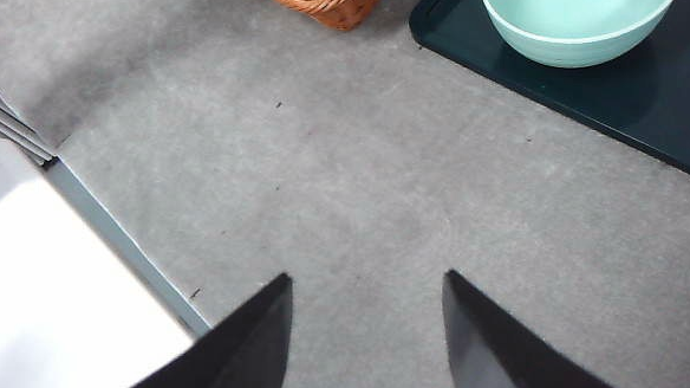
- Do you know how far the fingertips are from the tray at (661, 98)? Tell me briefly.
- The gap between the jaw tips and the tray at (661, 98) is about 29.3 centimeters.
